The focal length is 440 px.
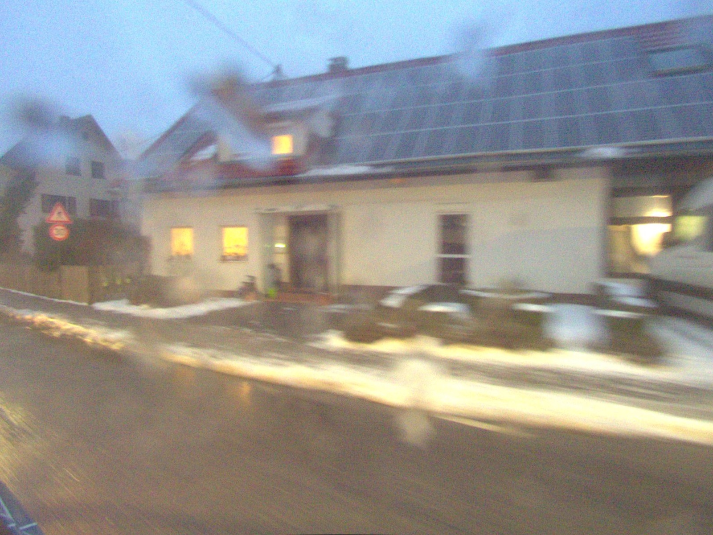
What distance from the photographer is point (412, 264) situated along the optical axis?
41.3ft

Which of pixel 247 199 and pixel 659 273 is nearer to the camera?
pixel 659 273

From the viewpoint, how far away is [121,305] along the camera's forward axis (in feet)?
44.5

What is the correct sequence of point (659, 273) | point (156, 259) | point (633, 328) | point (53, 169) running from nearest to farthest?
point (633, 328) → point (659, 273) → point (156, 259) → point (53, 169)

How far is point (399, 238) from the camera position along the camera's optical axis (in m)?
12.7

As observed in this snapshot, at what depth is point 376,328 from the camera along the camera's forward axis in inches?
269

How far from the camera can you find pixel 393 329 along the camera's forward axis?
6.92m

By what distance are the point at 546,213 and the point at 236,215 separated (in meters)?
9.29

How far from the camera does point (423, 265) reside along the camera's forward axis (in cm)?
1248

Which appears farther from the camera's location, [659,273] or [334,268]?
[334,268]

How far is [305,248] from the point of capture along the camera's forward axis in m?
14.0

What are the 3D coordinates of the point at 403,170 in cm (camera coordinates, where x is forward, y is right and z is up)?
(1179, 124, 248)

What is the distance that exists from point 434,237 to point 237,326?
19.4 ft

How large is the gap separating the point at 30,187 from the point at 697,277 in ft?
109

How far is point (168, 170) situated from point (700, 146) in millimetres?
14936

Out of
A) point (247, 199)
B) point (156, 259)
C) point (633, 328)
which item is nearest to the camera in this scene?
point (633, 328)

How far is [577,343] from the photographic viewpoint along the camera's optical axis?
6193 mm

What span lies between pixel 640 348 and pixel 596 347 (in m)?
0.48

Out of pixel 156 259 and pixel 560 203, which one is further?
pixel 156 259

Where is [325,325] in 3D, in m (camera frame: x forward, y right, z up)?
(8.94, -0.62, -1.13)

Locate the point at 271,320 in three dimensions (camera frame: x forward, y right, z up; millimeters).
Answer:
(9887, -1901, -1158)

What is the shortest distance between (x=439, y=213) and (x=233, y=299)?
270 inches

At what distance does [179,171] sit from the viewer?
14947 millimetres
